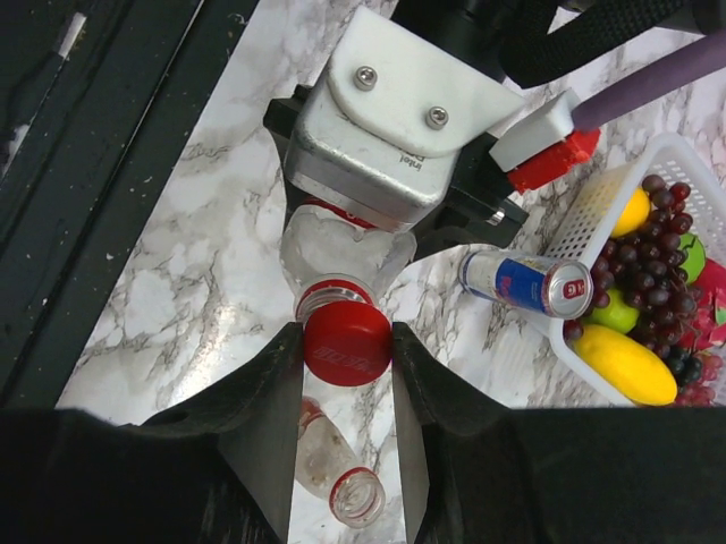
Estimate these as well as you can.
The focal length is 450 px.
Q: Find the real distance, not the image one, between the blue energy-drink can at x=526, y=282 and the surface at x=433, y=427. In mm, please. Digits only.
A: 356
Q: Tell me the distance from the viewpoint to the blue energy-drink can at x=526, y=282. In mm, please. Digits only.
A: 394
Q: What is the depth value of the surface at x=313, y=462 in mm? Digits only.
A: 345
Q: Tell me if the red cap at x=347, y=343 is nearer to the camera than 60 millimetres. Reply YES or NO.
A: NO
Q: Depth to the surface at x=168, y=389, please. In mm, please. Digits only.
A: 390
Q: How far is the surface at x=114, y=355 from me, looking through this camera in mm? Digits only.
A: 370
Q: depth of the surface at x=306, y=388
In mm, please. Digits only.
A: 441
